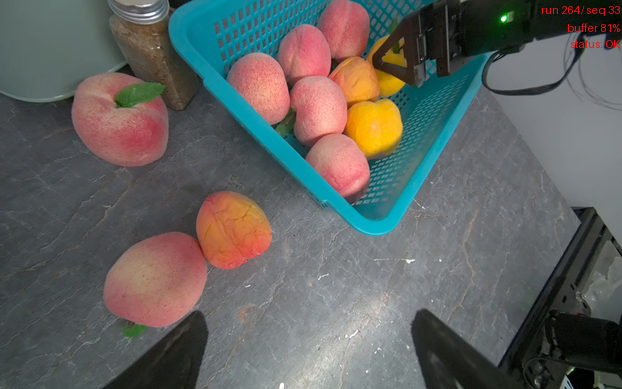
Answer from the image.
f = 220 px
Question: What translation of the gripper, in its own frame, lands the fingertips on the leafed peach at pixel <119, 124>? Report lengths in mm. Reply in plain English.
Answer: The fingertips need to go 163 mm to the left, 56 mm up and 131 mm forward.

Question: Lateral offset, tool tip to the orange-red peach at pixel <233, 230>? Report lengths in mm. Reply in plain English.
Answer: Around 68 mm to the left.

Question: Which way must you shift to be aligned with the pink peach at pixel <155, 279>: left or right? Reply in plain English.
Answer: Left, I think.

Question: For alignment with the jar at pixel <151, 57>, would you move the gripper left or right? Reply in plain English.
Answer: From what I can see, left.

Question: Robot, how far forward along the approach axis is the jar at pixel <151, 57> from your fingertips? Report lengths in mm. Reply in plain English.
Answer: That'd be 171 mm.

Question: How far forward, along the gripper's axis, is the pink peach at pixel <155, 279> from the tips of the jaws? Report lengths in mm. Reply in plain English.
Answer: 60 mm in the pointing direction.

